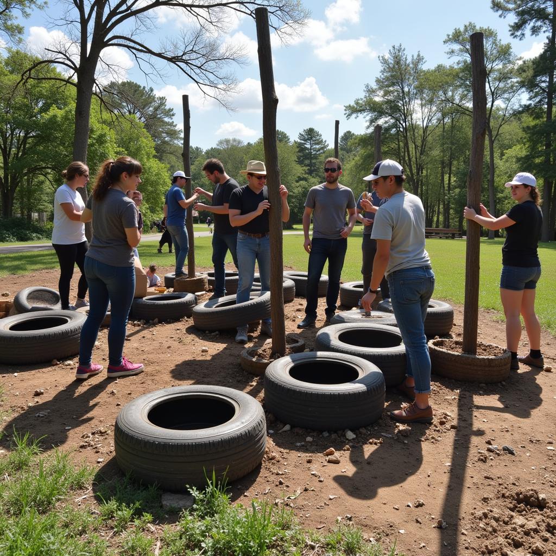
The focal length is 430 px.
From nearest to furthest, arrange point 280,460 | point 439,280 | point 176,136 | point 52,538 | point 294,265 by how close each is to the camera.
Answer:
point 52,538 → point 280,460 → point 439,280 → point 294,265 → point 176,136

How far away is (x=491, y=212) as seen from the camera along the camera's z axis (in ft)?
113

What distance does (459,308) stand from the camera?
8164 millimetres

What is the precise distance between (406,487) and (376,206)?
16.5 ft

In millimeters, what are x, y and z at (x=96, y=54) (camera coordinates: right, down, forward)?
(-6361, -7845, 15047)

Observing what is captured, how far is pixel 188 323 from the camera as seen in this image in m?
6.95

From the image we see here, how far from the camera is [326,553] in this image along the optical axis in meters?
2.19

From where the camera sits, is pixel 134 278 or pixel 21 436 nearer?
pixel 21 436

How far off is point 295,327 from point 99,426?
353 cm

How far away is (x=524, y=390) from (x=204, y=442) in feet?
11.8

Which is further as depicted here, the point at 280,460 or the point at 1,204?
the point at 1,204

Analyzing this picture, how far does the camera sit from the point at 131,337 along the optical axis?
625 cm

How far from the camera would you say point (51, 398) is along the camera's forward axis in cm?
414

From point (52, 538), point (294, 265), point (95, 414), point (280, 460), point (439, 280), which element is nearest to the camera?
point (52, 538)

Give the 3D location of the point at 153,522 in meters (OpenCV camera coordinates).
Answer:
(-0.70, 1.38, 2.43)

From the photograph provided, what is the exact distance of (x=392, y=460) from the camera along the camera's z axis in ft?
10.4

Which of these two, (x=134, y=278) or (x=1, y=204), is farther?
(x=1, y=204)

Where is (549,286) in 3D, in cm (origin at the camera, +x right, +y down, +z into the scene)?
(693, 22, 1098)

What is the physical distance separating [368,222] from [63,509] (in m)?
6.08

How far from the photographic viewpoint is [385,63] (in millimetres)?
44344

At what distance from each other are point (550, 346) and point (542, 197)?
3372 centimetres

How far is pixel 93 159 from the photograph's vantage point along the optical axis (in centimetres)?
2956

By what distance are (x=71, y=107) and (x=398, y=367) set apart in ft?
110
